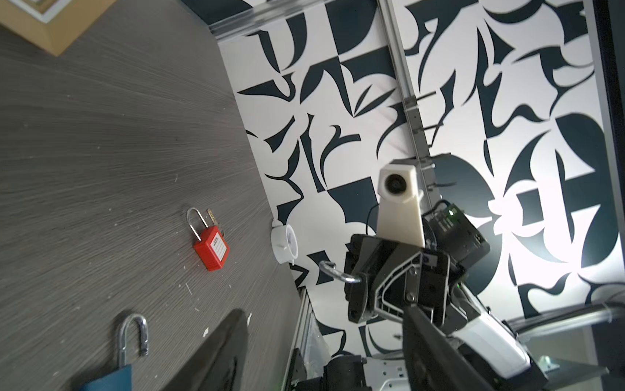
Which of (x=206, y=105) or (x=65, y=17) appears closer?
(x=65, y=17)

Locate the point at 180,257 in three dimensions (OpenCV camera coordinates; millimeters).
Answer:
(-161, 70, 313)

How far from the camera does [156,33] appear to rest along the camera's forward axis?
1.248ft

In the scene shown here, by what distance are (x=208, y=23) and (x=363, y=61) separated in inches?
16.42

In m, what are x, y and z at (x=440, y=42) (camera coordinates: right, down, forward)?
(0.341, -0.381, 0.625)

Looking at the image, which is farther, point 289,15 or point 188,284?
point 289,15

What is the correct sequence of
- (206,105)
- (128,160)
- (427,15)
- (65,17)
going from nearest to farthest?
(65,17) < (128,160) < (206,105) < (427,15)

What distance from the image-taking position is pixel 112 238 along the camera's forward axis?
23.7 cm

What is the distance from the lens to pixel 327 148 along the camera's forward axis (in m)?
0.706

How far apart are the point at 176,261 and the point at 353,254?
0.211 meters

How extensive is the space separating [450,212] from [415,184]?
0.107 meters

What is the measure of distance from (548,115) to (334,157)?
0.586m

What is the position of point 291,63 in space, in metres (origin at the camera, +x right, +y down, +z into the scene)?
(-0.058, -0.346, 0.674)

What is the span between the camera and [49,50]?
21.1 centimetres

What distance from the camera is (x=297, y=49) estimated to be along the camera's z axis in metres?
0.666

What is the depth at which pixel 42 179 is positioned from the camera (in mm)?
195

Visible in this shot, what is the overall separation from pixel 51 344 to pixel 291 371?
441 millimetres

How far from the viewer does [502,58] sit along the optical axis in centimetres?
61.7

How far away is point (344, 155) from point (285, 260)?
0.316m

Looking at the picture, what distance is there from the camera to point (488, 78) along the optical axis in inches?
24.76

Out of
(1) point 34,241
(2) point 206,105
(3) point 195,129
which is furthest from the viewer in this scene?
(2) point 206,105

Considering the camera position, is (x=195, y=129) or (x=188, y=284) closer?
(x=188, y=284)

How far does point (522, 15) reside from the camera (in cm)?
59.4
